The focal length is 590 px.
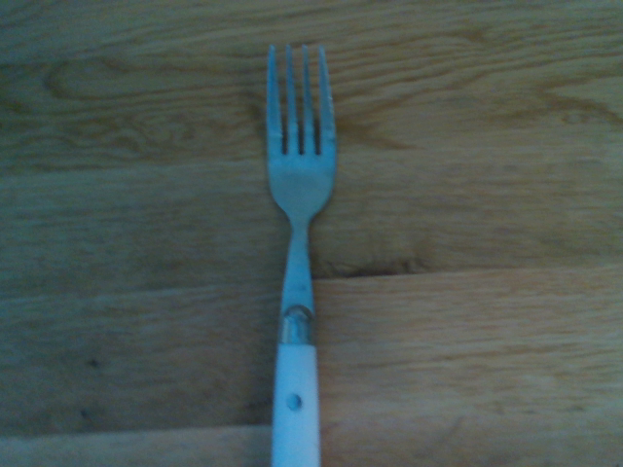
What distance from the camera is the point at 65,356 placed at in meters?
0.225

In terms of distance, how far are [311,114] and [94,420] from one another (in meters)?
0.142

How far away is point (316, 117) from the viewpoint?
24.1cm

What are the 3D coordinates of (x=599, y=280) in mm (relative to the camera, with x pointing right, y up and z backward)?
(104, -19, -216)

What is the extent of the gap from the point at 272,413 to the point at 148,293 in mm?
65

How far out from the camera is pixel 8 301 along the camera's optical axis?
0.232 m

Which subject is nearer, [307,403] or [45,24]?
[307,403]

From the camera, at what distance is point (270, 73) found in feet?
0.786

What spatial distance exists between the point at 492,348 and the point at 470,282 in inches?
0.97

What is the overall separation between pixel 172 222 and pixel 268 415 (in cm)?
8.3

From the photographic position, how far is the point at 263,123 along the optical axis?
24.1 cm

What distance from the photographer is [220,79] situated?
0.813 ft

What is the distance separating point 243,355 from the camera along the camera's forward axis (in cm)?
22.0

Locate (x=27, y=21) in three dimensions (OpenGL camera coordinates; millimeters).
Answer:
(-126, 91, -263)

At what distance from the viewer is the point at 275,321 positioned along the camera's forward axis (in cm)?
22.1

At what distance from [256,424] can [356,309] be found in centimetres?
5.5

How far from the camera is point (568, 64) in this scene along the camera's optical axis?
237 mm

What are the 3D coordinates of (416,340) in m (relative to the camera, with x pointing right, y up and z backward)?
(0.038, -0.041, -0.216)

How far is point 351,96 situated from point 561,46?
0.086 meters
